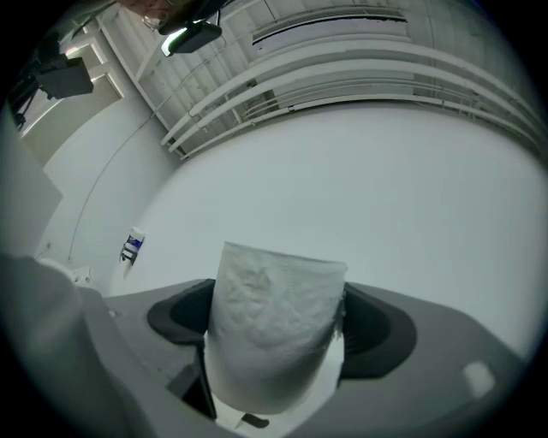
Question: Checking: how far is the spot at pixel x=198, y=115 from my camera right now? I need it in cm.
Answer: 133

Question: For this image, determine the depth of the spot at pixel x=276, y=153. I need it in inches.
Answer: 24

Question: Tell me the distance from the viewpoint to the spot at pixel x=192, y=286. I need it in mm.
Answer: 62

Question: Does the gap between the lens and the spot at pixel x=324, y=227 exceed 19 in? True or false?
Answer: False.

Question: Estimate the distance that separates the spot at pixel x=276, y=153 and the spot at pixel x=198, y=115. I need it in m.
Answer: 1.65

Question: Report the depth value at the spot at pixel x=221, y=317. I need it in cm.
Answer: 7

